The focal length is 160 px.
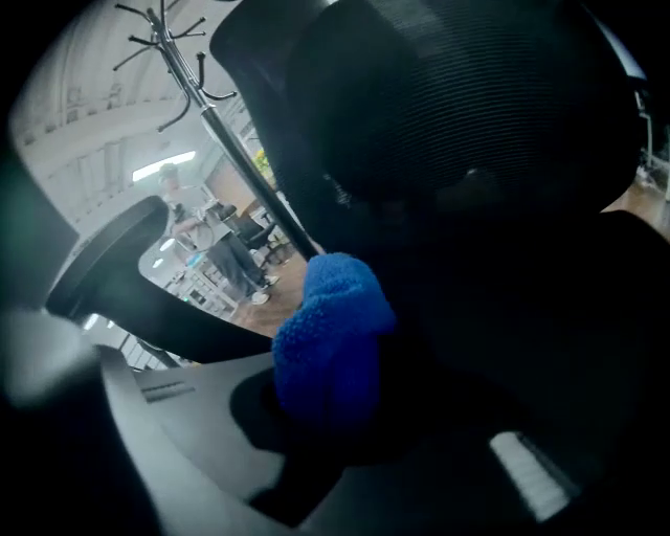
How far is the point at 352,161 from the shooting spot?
0.416ft

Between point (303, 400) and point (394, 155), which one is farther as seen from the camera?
point (394, 155)

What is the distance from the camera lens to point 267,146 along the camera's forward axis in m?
0.139

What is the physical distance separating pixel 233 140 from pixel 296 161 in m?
0.312

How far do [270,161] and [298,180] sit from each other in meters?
0.041

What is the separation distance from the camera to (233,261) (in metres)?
1.384

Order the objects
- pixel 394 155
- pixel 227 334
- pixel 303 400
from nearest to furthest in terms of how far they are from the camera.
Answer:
pixel 303 400 < pixel 394 155 < pixel 227 334

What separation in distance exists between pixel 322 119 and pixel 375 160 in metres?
0.059

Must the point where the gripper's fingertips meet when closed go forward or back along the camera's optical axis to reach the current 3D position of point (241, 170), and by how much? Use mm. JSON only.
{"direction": "forward", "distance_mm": 198}

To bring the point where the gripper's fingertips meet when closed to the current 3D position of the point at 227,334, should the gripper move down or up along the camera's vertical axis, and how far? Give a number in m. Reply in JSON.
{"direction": "down", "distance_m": 0.031}

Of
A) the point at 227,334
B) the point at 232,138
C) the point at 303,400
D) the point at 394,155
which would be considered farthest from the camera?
the point at 232,138

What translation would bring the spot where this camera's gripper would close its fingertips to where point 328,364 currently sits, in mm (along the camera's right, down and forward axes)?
(4, -14, -50)

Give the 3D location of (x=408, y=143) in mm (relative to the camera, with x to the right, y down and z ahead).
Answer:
(57, -97, 101)

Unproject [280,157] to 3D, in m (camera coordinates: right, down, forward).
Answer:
(-0.061, -0.116, 0.145)

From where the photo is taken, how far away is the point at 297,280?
147.0 cm

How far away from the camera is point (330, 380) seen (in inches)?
2.19

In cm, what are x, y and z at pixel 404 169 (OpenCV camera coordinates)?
(5.8, -8.2, 11.6)

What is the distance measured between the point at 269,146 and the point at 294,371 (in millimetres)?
197

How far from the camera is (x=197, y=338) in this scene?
0.135m

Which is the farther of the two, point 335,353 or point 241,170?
point 241,170

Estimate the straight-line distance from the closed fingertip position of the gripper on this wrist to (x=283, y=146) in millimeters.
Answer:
185

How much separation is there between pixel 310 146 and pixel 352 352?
16.7cm

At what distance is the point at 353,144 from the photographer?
0.116 m

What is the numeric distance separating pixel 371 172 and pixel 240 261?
5.418 ft

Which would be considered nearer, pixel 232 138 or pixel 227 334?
pixel 227 334

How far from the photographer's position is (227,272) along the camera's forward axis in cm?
136.5

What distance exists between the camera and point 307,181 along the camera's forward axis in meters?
0.155
